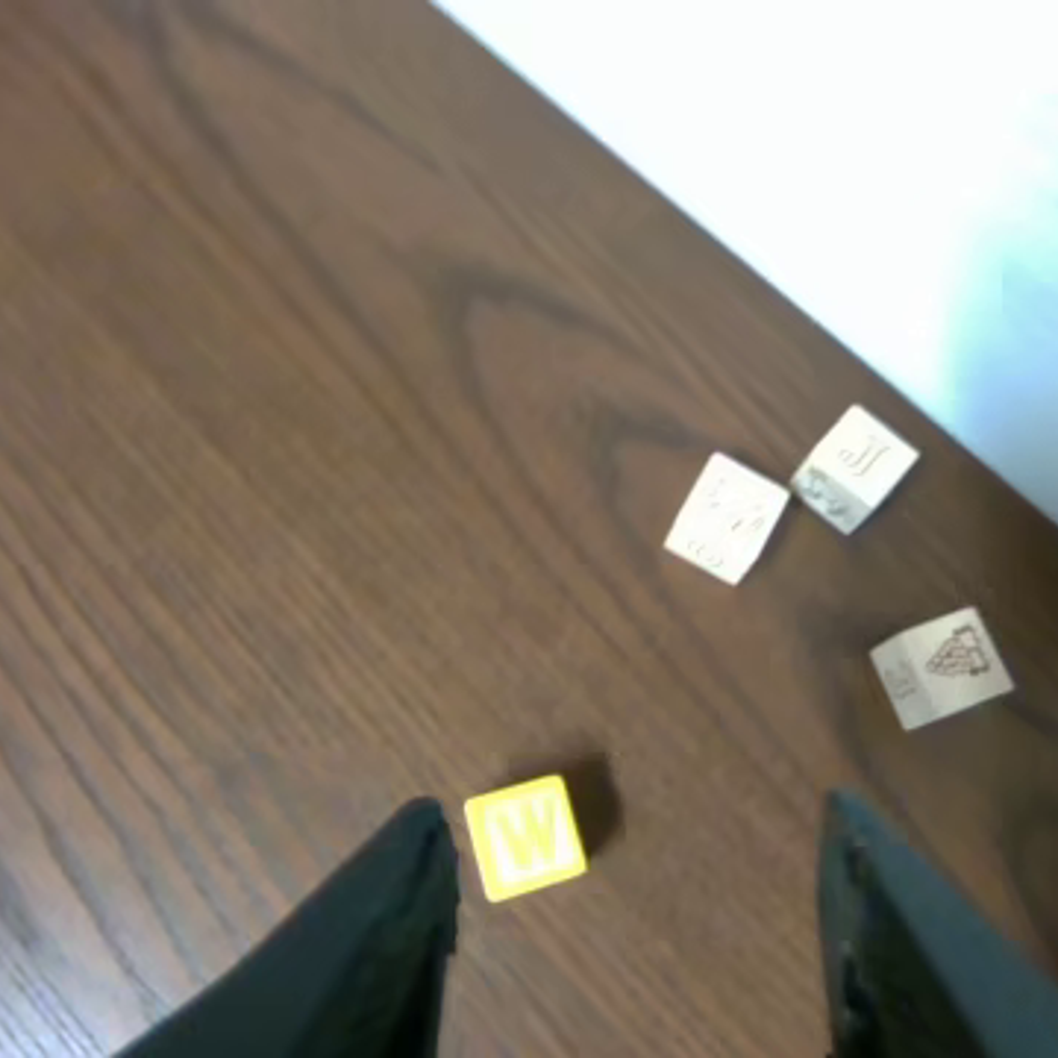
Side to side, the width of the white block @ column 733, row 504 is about 2.9 centimeters.
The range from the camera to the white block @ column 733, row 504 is 32.9 centimeters.
